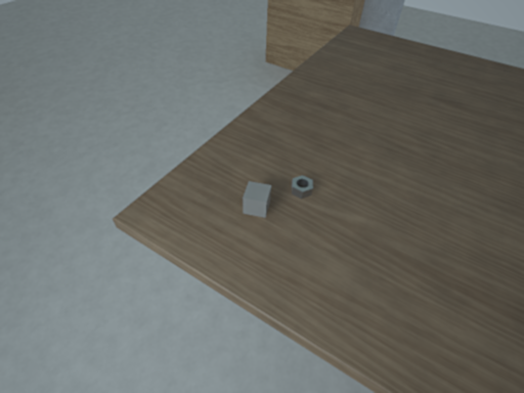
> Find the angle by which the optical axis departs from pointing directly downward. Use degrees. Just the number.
42
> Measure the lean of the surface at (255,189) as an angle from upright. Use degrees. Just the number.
90
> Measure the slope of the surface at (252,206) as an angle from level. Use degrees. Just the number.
90
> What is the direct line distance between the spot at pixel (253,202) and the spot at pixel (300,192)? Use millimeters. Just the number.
101
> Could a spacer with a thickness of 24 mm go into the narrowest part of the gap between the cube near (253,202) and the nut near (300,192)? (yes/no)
Yes.
